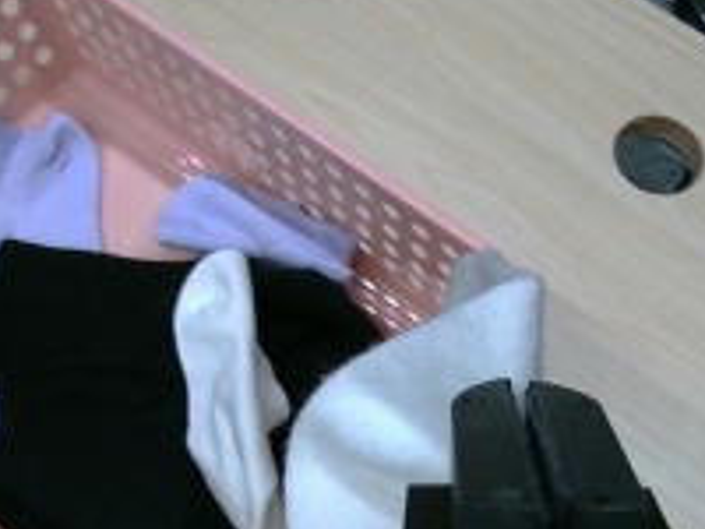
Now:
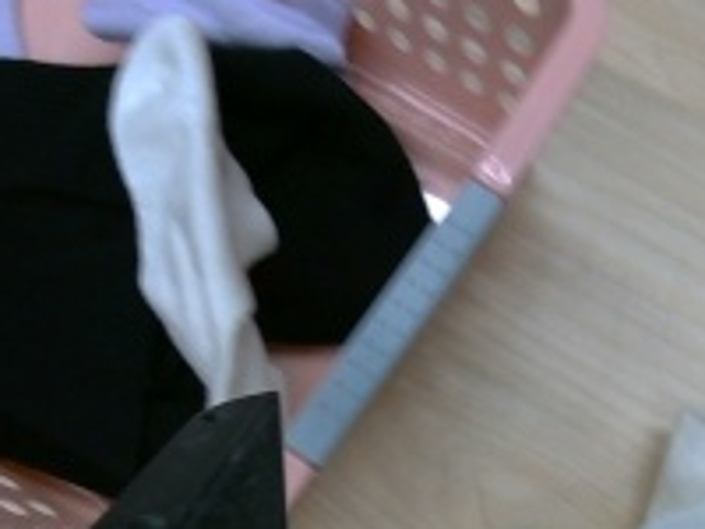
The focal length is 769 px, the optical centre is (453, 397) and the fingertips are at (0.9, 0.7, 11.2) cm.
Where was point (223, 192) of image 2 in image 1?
[257, 387]
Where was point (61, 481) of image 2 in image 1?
out of view
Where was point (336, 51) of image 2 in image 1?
[342, 273]
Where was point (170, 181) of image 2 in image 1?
[218, 374]
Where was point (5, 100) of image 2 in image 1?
[89, 287]
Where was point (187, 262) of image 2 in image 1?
[230, 440]
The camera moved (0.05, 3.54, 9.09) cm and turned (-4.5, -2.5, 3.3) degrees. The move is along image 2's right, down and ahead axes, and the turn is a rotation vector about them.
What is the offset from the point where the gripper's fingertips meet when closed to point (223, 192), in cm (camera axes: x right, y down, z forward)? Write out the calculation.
Same point in image 1: (257, 387)
Lens distortion: small
With the camera's turn undone = (257, 387) rotated by (4.5, 2.5, -3.3) degrees = (290, 337)
Shift in y = 337 - 192 = 145 px
Pixels from centre = 337 - 397 = -60 px
Depth = (focal length * move down - pixels from centre * move ahead) / shift = (769 * 3.54 - (-60) * 9.09) / 145 = (2722.26 - (-545.4)) / 145 = 3267.66 / 145 = 22.5 cm
Right of the camera = (x - centre x) * depth / focal length = (223 - 453) * 22.5 / 769 = -6.7 cm
Down from the camera = (y - centre y) * depth / focal length = (192 - 397) * 22.5 / 769 = -6.0 cm
Offset = (right, down, depth) - fingertips = (-6.7, -6.0, 22.5) - (0.9, 0.7, 11.2) = (-7.6, -6.7, 11.3) cm
If I closed now, would that point be between the fingertips? no
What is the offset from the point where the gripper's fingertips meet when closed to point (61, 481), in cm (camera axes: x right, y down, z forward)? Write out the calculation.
Same point in image 1: out of view, so can't triangulate
Depth: about 24.7 cm
Right of the camera = (x - centre x) * depth / focal length = (61 - 453) * 24.7 / 769 = -12.6 cm
Down from the camera = (y - centre y) * depth / focal length = (481 - 397) * 24.7 / 769 = 2.7 cm
Offset = (right, down, depth) - fingertips = (-12.6, 2.7, 24.7) - (0.9, 0.7, 11.2) = (-13.5, 2.0, 13.5) cm
If I closed now, would that point be between the fingertips? no
